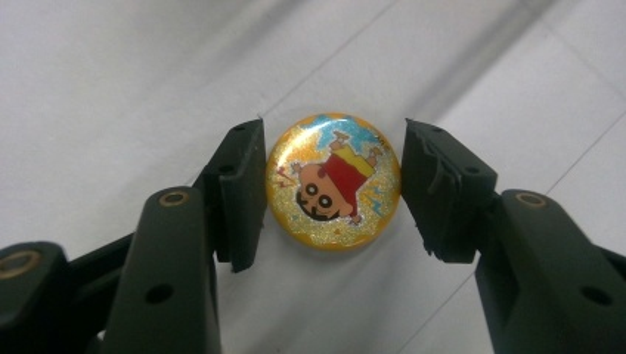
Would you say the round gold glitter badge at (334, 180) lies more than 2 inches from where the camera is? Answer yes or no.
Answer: yes
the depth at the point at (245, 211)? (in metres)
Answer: roughly 0.080 metres
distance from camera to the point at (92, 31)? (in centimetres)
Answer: roughly 11.9 centimetres
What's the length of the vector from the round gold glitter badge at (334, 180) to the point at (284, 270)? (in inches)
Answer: roughly 1.6 inches
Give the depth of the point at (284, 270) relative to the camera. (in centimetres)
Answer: roughly 11.2 centimetres
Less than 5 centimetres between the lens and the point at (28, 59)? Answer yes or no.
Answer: no
